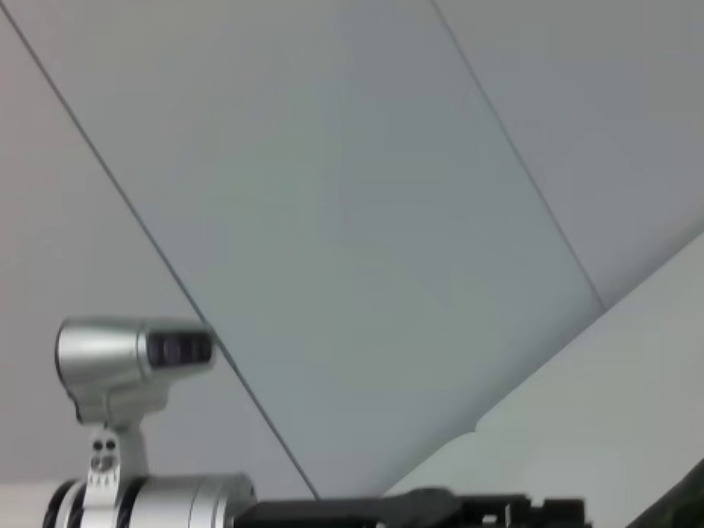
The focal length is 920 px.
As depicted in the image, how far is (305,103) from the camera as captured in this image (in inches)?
35.12

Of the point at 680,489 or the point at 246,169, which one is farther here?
the point at 246,169

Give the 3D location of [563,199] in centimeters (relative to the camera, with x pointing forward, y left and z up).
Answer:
(101.3, -23.3, 7.1)

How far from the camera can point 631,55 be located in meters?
1.05

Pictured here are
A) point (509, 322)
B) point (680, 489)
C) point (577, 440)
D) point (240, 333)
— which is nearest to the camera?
point (680, 489)

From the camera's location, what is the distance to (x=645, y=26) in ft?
3.48

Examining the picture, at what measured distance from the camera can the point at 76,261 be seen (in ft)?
2.62

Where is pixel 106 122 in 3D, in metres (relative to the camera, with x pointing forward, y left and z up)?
(0.815, 0.214, 0.124)

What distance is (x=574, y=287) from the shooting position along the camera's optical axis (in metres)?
1.01

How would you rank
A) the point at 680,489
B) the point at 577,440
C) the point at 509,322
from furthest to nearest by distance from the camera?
1. the point at 509,322
2. the point at 577,440
3. the point at 680,489

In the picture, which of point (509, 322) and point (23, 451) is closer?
point (23, 451)

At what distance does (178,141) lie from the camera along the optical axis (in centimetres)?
84.0

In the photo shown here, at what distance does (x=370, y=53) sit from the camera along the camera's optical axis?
924mm

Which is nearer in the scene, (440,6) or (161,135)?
(161,135)

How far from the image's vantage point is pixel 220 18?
86.0 cm

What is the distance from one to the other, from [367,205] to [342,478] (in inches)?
10.64

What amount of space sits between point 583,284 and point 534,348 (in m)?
0.10

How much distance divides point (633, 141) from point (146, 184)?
21.86 inches

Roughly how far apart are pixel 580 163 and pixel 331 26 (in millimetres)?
320

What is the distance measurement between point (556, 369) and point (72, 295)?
0.47 metres

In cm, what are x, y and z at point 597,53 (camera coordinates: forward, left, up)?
(103.5, -27.3, 23.4)

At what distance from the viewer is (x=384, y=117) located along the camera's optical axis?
0.93 metres

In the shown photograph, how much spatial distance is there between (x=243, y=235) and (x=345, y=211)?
0.11 metres
